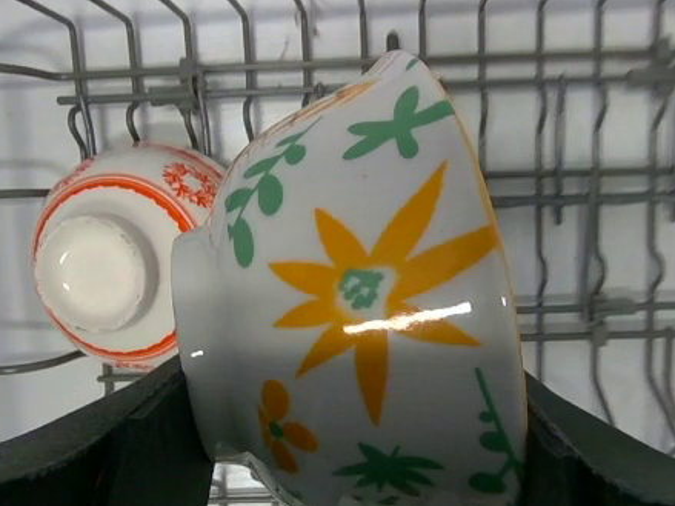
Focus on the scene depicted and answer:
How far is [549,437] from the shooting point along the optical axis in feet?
0.283

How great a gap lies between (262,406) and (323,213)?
0.035m

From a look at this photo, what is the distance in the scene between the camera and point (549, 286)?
308 millimetres

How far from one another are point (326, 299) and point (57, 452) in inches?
1.70

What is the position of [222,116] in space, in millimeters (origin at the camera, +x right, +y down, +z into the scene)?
(-58, -69, 316)

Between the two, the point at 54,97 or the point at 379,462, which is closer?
the point at 379,462

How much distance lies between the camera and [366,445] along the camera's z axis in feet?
0.316

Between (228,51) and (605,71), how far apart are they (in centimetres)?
19.0

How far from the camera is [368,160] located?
0.324ft

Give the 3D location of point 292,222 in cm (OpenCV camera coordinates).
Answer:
(-0.7, -0.5, 10.1)

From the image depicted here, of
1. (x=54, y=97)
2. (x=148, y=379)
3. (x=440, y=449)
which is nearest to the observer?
(x=440, y=449)

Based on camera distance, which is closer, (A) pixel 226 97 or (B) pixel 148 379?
(B) pixel 148 379

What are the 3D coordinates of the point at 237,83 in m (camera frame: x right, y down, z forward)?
(-0.050, -0.085, 0.314)

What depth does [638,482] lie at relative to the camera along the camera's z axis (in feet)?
0.211

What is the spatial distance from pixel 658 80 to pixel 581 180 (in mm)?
62

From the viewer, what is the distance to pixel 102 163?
0.899ft

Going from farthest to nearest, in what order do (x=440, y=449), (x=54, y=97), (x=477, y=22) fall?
(x=54, y=97) > (x=477, y=22) > (x=440, y=449)

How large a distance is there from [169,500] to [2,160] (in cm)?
28.0

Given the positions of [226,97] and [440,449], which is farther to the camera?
[226,97]

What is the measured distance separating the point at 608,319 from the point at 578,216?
0.186 ft

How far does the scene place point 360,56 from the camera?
30.7 cm

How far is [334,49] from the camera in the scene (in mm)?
308

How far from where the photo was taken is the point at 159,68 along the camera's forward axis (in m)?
0.311
